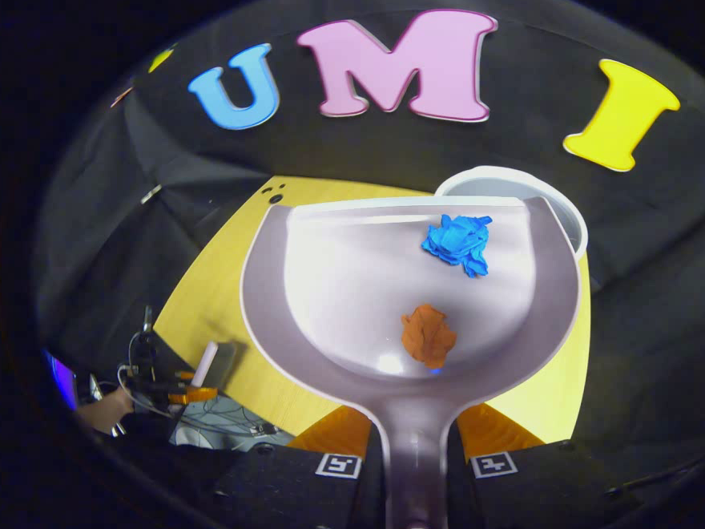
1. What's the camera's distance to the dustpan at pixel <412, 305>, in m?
Roughly 0.149 m from the viewpoint.
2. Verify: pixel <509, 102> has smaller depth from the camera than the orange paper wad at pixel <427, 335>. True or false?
False
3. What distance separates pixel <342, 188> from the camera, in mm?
Looks like 734 mm.
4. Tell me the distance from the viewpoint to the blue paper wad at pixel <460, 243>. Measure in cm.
About 15.0 cm from the camera.
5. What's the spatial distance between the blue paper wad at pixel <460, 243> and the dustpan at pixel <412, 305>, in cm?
It comes to 5.4 cm.
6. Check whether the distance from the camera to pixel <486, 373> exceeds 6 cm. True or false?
True
